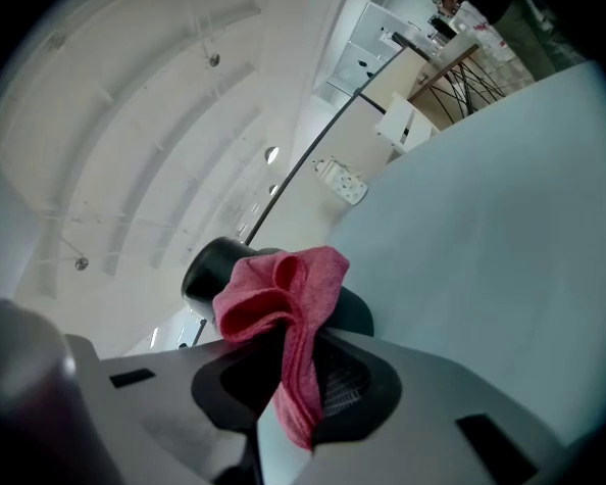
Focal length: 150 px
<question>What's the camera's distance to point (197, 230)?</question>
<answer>approximately 445 cm</answer>
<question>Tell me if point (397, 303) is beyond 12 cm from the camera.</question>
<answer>yes</answer>
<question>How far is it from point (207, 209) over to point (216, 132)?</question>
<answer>approximately 238 cm</answer>
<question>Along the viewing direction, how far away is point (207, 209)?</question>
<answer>approximately 445 cm</answer>
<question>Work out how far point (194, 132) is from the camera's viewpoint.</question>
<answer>approximately 249 cm</answer>
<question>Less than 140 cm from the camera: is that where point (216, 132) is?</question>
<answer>no</answer>
